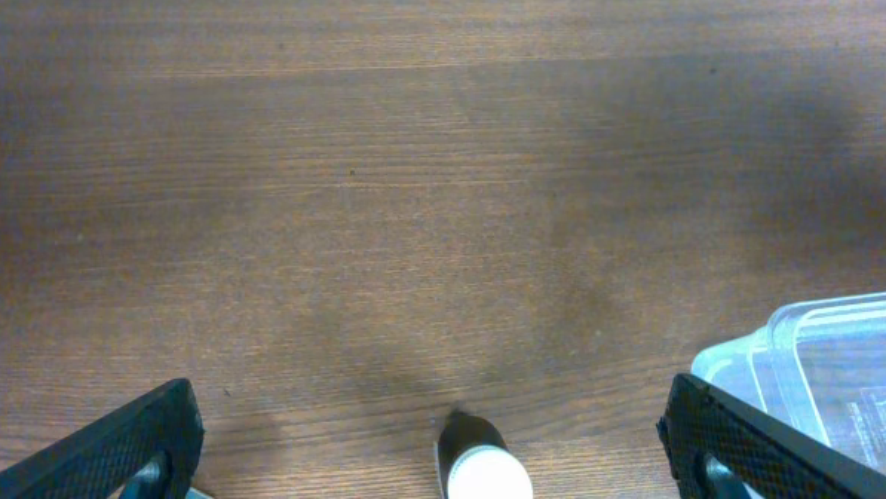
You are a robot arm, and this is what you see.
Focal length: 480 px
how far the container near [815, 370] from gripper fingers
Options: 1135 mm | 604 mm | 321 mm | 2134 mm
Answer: 321 mm
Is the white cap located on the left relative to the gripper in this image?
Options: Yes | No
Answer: No
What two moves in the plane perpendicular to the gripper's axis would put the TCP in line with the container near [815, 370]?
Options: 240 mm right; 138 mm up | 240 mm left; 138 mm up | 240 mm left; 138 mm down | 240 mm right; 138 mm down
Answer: 240 mm right; 138 mm down
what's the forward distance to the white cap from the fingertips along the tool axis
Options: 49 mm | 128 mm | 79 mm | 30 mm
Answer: 49 mm
